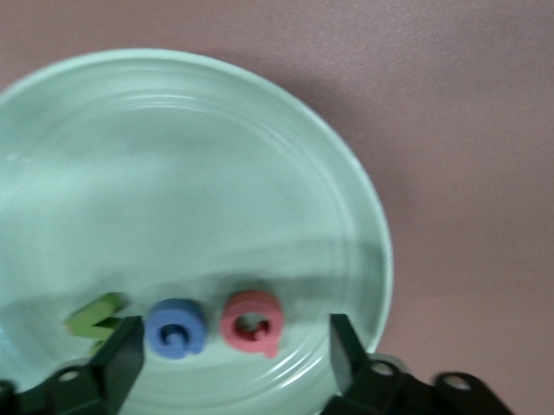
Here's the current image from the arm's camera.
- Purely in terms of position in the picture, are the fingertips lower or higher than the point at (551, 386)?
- higher
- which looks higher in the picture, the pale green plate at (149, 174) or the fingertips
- the pale green plate at (149, 174)
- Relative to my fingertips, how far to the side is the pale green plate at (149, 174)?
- left 39 mm
